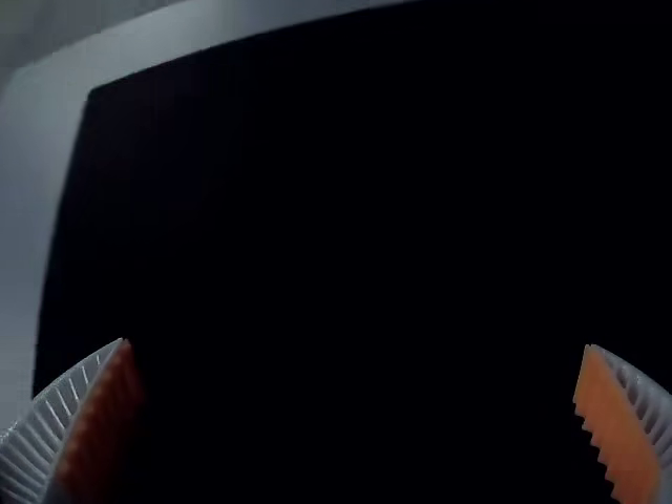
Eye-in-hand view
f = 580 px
Checking: how far is the surface at (82, 58) from my camera right now? Use a full sentence.
From the viewpoint of this photo, the surface at (82, 58) is 798 millimeters away.
Find how much deeper the surface at (210, 29) is than the surface at (141, 104) in this image. Use a full sentence.
Subtracting the depth of the surface at (141, 104) from that of the surface at (210, 29) gives 112 millimeters.
Need depth of the surface at (243, 23) from the camera. Use a full sentence.
In this image, the depth of the surface at (243, 23) is roughly 746 millimeters.
camera to the surface at (90, 74) distance pls
Use a full sentence.
Seen from the camera, the surface at (90, 74) lies at a depth of 744 millimeters.
The surface at (155, 63) or the surface at (55, 206), which one's closer? Use a full sentence.
Checking the surface at (55, 206) against the surface at (155, 63), the one with less depth is the surface at (55, 206).
Can you measure the surface at (155, 63) to the surface at (141, 104)? Use a full sentence.
The surface at (155, 63) and the surface at (141, 104) are 110 millimeters apart.
